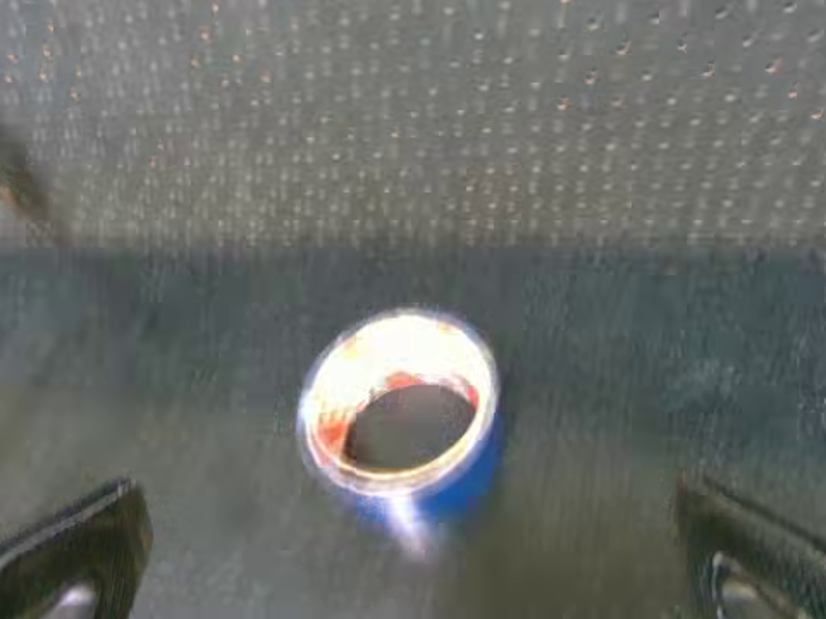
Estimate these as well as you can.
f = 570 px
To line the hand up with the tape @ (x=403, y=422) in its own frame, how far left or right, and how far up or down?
Shift 0.6 cm left and 11.8 cm down.

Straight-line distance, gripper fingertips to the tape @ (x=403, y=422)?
Looks like 20.2 cm.

